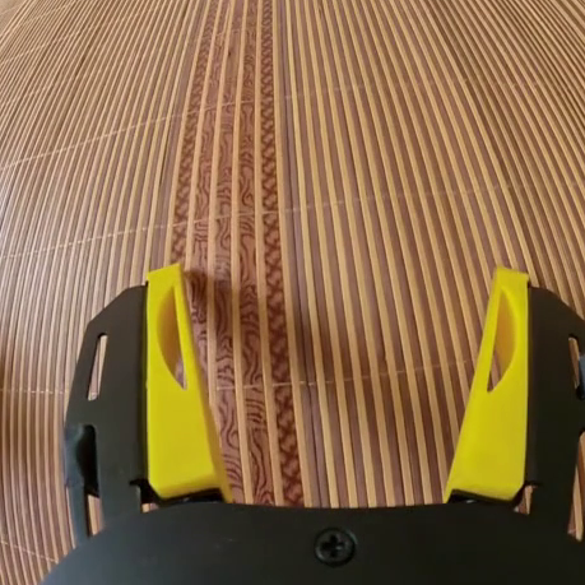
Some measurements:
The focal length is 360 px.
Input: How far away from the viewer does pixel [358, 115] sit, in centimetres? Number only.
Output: 19
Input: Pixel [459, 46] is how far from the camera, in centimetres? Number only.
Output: 20
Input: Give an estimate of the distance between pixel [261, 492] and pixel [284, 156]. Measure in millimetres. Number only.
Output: 166
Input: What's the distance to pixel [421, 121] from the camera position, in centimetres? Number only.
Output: 18
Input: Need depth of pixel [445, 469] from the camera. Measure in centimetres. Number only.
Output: 13
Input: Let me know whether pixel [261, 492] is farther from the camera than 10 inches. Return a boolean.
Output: false
